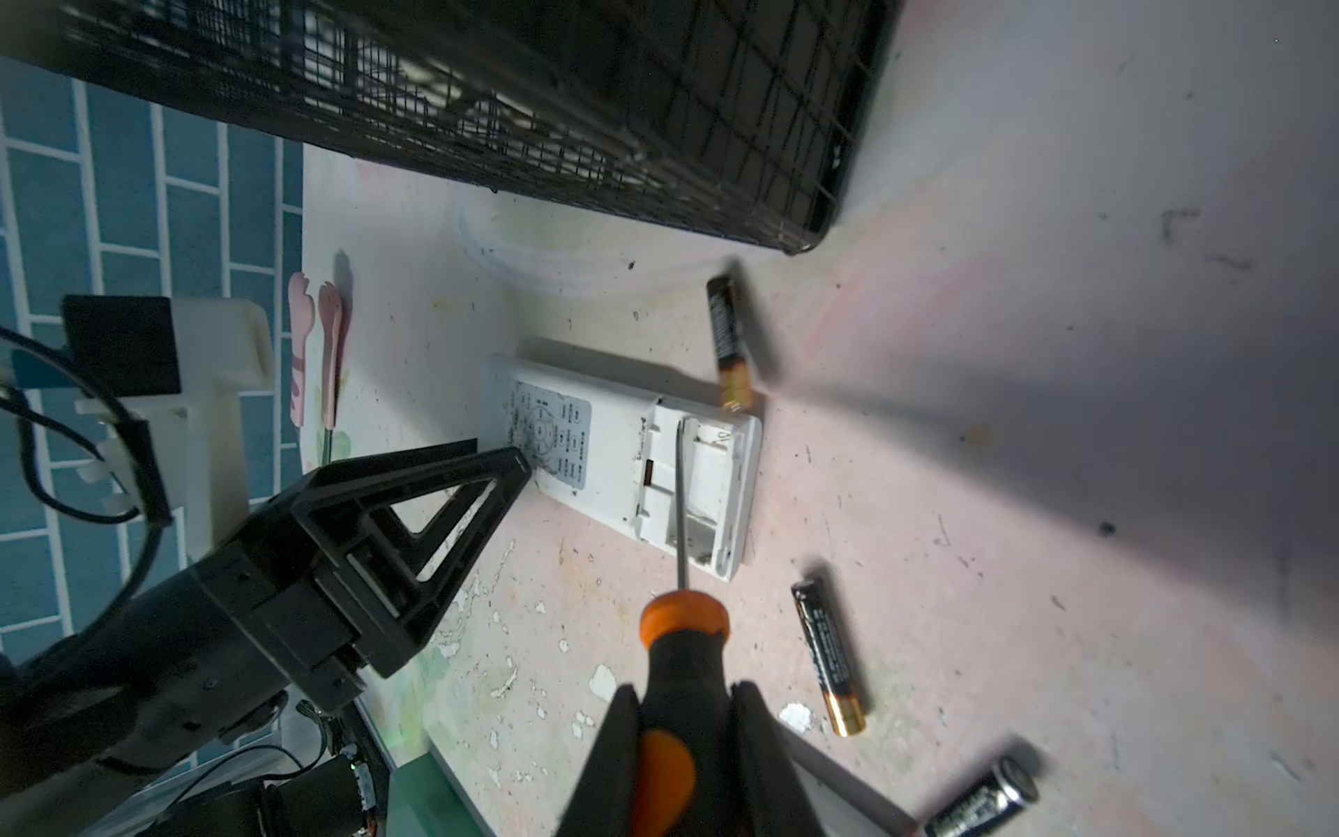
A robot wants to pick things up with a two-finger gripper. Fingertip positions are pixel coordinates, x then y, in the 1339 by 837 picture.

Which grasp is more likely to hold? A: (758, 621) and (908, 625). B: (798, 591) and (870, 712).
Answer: A

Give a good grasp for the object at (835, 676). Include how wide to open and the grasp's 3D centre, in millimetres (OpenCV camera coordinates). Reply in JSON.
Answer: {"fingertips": [[790, 652], [883, 647]], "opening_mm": 32, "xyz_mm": [48, 63, 151]}

